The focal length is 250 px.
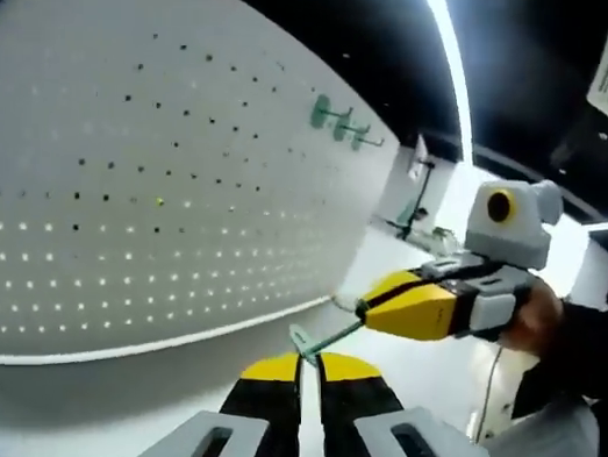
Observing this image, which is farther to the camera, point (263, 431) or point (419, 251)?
point (419, 251)

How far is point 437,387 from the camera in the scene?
31.6 cm

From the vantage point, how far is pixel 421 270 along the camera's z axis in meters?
0.15

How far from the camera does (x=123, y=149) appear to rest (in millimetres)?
143

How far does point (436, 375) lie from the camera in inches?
13.88

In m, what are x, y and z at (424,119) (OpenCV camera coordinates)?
(2.180, -1.999, 3.791)

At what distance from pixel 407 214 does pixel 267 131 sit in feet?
6.63

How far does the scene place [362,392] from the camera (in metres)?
0.07

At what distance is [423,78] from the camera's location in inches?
105.58

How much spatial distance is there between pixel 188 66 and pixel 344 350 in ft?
1.39

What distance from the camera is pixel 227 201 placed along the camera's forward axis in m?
0.24

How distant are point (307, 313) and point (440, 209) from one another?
4.86 metres

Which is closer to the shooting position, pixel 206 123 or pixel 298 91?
pixel 206 123

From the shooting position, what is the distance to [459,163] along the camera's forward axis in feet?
14.14

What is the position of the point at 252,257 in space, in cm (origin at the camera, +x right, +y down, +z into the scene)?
(-6.3, 3.6, 30.0)

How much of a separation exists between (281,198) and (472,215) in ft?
0.68
